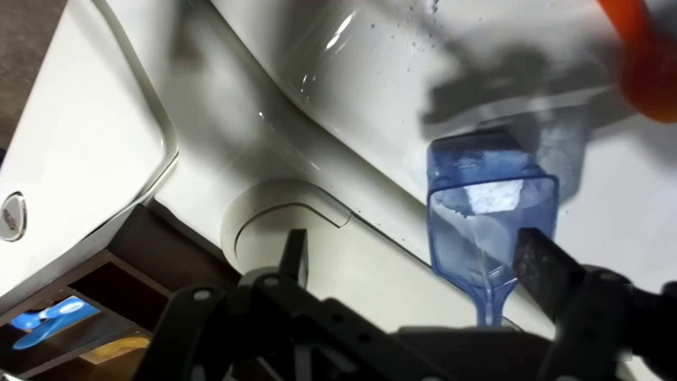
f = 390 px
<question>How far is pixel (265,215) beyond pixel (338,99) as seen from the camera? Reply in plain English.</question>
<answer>The depth gap between pixel (338,99) and the farther pixel (265,215) is 2.0 inches.</answer>
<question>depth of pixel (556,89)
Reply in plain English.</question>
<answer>Pixel (556,89) appears at a camera distance of 8.8 inches.</answer>
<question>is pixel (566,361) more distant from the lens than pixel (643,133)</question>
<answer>No.</answer>
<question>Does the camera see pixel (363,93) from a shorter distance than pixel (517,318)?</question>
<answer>Yes.</answer>
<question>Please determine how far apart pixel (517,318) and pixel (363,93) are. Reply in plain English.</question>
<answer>The distance of pixel (517,318) from pixel (363,93) is about 11.0 inches.</answer>
